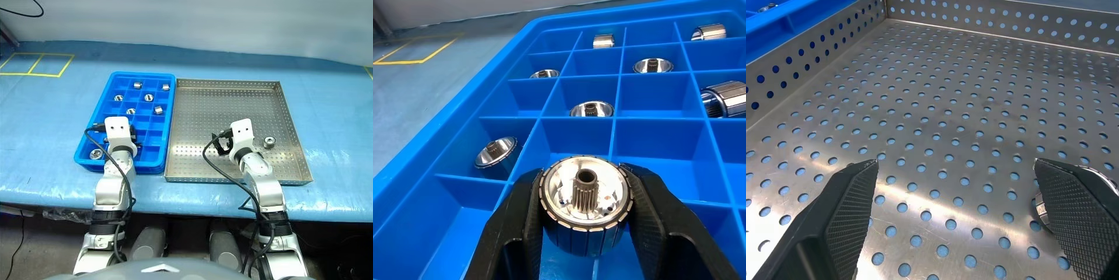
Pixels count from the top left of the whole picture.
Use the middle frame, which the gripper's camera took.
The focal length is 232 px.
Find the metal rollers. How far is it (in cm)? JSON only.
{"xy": [585, 201], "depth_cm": 7.8}
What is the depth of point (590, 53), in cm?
22.1
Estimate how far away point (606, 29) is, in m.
0.239
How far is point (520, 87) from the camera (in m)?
0.210
